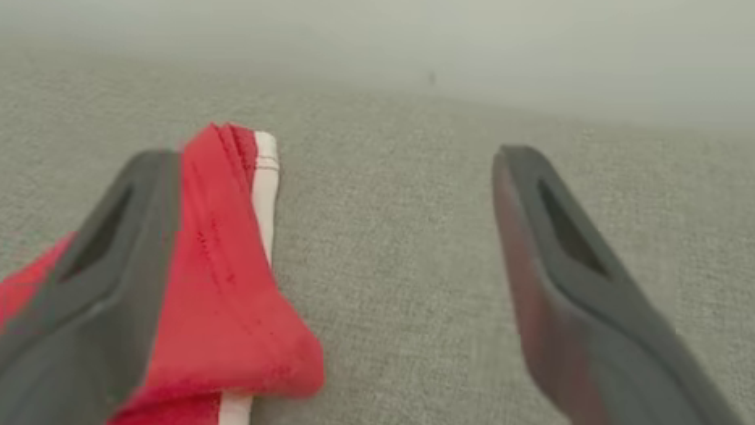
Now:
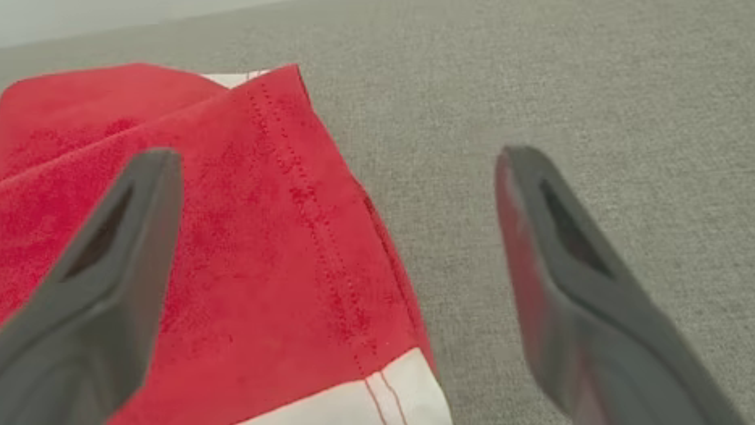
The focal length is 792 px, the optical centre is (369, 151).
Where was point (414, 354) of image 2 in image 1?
out of view
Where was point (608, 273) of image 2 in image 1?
on the gripper
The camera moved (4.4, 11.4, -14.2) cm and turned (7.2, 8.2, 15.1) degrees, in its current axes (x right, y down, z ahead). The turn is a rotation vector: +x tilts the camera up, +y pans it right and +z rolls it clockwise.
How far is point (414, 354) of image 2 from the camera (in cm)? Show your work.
In image 1: out of view, so can't triangulate
Estimated depth ≈ 20.3 cm
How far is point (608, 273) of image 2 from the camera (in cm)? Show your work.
In image 1: it moves with the camera, so can't triangulate
Estimated depth ≈ 8.8 cm
